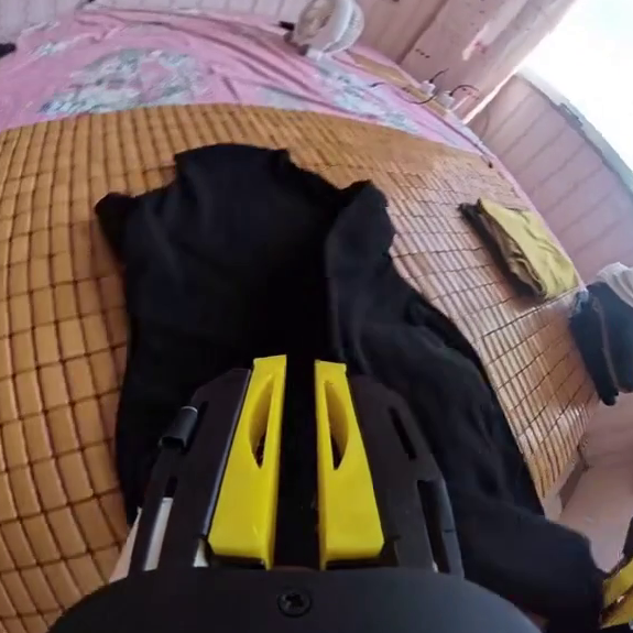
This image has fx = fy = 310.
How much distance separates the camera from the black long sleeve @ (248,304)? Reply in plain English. 30.2 centimeters, roughly.
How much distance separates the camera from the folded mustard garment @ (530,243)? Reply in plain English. 61.9 centimeters, roughly.
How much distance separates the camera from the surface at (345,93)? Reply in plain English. 75.5 centimeters, roughly.
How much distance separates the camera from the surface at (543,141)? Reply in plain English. 124.5 centimeters, roughly.
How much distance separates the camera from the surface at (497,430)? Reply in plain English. 34.4 centimeters, roughly.
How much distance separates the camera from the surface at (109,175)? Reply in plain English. 32.7 centimeters, roughly.
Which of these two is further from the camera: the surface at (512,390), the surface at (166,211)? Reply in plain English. The surface at (512,390) sits farther back.
